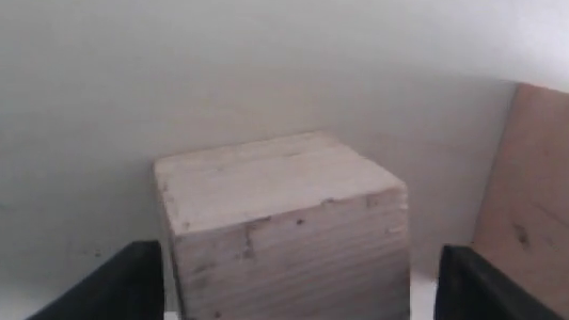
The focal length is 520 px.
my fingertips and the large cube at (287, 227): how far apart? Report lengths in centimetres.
2.0 centimetres
